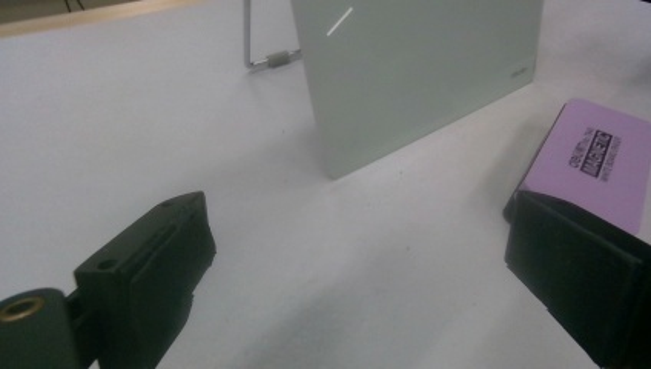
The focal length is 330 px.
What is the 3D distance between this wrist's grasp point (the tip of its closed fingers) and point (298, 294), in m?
0.062

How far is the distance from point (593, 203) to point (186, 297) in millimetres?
182

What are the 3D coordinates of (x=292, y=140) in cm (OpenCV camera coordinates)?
(-2.2, -3.0, 22.5)

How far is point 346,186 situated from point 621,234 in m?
0.140

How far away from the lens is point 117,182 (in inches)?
7.74

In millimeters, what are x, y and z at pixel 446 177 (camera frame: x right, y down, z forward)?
(75, -4, 207)

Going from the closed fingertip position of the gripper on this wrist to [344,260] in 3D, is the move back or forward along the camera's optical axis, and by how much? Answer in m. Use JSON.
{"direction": "forward", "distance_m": 0.052}

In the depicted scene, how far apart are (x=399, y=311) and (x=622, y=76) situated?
1.045 feet

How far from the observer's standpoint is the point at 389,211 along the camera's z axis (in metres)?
0.187

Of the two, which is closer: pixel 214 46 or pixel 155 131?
pixel 155 131

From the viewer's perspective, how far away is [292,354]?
136mm

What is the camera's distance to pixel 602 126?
0.201 m

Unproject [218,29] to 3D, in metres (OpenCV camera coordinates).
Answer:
(-0.109, -0.157, 0.337)

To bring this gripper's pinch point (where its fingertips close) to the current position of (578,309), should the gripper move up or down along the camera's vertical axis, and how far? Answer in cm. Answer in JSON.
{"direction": "down", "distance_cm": 1.9}

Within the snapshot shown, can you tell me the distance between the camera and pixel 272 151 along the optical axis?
218 millimetres

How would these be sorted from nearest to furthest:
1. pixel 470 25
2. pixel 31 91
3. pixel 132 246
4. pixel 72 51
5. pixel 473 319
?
pixel 132 246, pixel 473 319, pixel 470 25, pixel 31 91, pixel 72 51

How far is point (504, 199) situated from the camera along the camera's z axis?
196mm

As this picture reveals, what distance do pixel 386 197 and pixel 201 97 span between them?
0.535ft

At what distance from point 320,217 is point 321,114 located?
0.056 metres

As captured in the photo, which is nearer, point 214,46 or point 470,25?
point 470,25

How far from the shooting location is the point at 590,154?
18.3cm

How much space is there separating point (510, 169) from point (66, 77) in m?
0.344

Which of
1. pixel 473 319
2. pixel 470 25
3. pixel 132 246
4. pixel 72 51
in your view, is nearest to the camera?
pixel 132 246

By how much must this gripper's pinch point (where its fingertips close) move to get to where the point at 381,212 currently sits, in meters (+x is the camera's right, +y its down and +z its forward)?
(0.022, 0.008, 0.073)

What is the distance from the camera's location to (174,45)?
1.026 feet

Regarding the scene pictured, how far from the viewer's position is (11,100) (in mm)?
247
